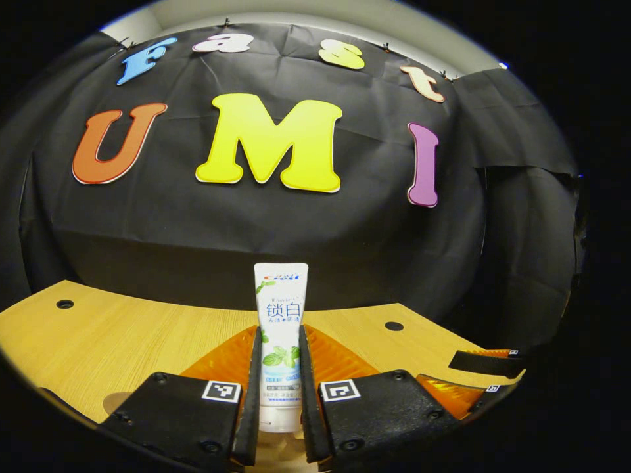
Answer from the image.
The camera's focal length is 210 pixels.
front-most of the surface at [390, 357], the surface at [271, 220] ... surface at [390, 357]
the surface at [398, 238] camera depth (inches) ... 22.1
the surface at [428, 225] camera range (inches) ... 23.4
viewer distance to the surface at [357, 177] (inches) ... 20.3
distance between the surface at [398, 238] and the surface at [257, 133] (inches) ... 18.8
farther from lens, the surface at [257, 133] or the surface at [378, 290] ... surface at [378, 290]
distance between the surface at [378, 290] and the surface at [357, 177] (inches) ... 14.0
